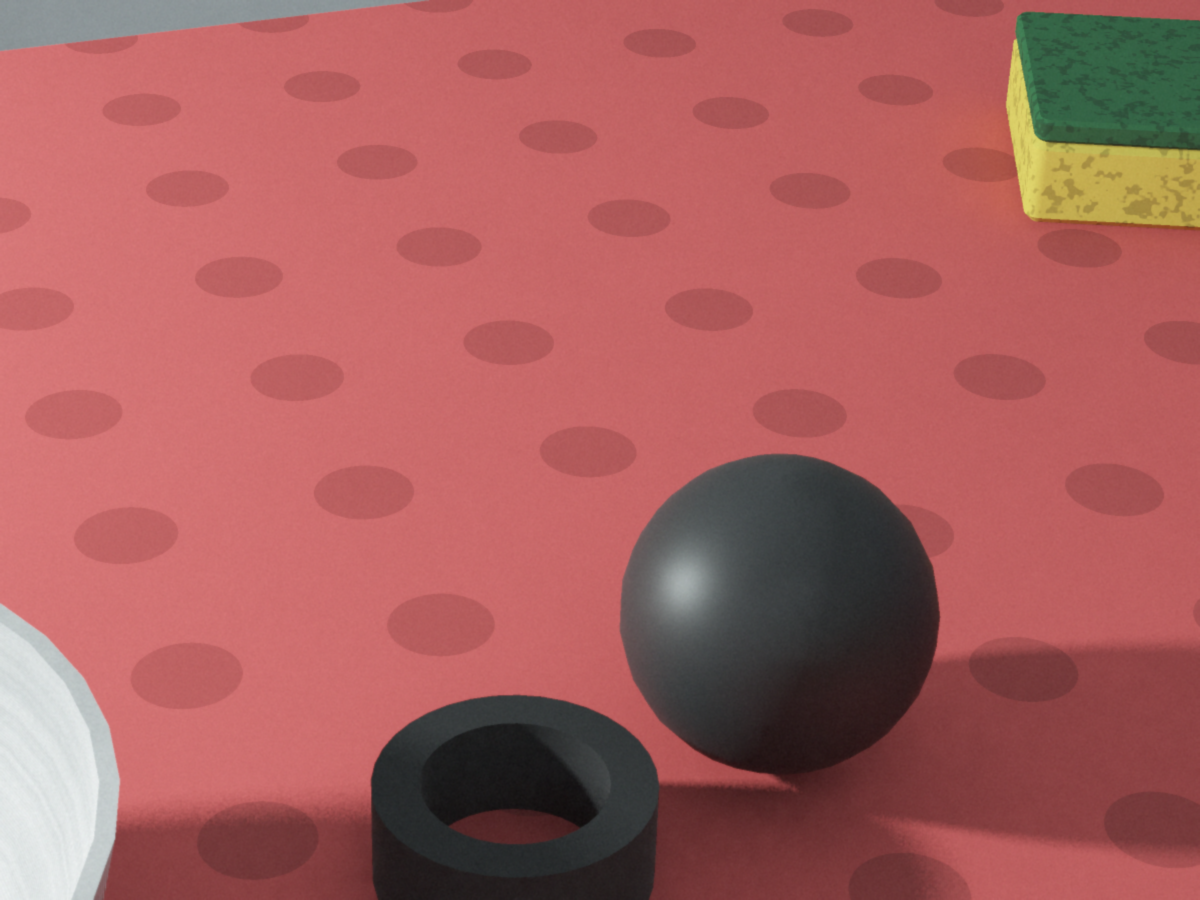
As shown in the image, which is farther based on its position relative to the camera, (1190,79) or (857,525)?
(1190,79)

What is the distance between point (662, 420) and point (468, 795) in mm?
142

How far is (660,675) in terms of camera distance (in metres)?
0.46

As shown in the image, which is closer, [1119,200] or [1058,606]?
[1058,606]

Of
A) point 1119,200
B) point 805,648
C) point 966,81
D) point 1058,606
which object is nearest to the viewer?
point 805,648

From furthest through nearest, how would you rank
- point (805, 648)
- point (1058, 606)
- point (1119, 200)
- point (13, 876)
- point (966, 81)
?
point (966, 81)
point (1119, 200)
point (1058, 606)
point (805, 648)
point (13, 876)

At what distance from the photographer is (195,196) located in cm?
66.8

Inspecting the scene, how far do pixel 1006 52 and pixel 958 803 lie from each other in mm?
344

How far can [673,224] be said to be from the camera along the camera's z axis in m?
0.66

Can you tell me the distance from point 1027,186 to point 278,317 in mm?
193

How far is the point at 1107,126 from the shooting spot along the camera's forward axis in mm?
653

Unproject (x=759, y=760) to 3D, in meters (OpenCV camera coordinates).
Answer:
(0.028, 0.054, 0.457)

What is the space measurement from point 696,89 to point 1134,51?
0.12m

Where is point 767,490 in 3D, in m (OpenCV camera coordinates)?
(0.029, 0.007, 0.453)

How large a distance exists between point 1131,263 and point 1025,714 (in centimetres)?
19.1

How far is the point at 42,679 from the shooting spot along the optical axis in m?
0.41

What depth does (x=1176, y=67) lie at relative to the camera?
2.245 feet

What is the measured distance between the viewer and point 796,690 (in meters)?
0.44

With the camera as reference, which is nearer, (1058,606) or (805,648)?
(805,648)

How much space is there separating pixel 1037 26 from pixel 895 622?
0.30 meters

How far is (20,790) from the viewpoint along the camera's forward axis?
419 millimetres

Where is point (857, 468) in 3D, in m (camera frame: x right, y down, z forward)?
(0.055, 0.004, 0.567)

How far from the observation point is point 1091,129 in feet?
2.14
